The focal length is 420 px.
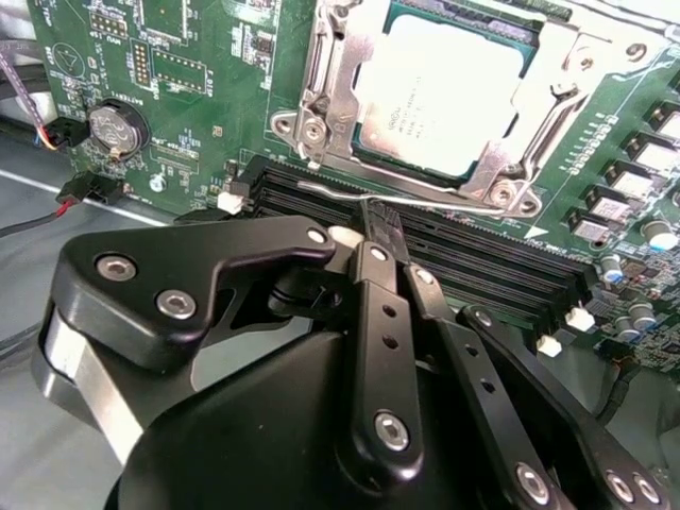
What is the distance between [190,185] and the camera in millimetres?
183

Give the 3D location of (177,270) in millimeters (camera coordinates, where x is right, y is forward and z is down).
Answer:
(-31, 80, 3)

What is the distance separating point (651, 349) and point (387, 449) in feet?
0.605

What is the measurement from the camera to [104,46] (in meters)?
0.148

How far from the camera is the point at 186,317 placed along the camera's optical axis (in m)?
0.072

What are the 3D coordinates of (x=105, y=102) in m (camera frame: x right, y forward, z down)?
(-0.090, 0.161, -0.058)

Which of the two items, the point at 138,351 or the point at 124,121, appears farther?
the point at 124,121

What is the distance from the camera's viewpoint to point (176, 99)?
156mm

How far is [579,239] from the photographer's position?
15.8 cm

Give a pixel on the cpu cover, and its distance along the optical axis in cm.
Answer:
(329, 86), 13.4 cm

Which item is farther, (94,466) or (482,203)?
(482,203)

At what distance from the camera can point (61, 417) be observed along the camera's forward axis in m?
0.130

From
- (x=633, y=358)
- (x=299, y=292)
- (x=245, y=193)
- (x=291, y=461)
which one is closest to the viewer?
(x=291, y=461)

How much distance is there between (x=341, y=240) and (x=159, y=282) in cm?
6.1

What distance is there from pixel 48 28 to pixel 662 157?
0.210 m

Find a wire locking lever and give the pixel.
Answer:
[425, 202]

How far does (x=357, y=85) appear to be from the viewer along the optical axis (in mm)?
130

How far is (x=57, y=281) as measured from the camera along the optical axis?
7.1cm
